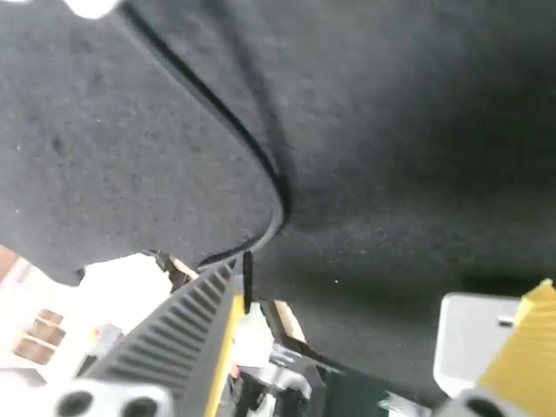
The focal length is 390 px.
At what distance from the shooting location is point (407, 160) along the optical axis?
3.95 inches

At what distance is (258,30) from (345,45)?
0.019 m

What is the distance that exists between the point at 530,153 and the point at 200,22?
79 mm

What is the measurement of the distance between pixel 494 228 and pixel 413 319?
0.067 metres

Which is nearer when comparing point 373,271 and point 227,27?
point 227,27

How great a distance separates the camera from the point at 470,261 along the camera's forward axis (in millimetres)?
124

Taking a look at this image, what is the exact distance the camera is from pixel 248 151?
4.47 inches

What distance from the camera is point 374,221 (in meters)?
0.122

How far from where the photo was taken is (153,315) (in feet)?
0.306

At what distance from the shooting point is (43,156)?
14.5 cm

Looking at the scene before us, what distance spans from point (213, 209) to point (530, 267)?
102mm

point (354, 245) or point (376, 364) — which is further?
point (376, 364)

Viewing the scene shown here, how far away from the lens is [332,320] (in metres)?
0.187

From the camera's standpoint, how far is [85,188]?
0.502 feet

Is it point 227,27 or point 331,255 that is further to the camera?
point 331,255

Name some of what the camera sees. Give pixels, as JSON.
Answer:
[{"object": "black cable", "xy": [217, 113]}]

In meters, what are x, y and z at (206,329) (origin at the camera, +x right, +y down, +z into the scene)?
(-0.015, 0.029, 0.093)

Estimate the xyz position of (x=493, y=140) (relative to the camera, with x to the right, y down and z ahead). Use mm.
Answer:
(50, -14, 89)
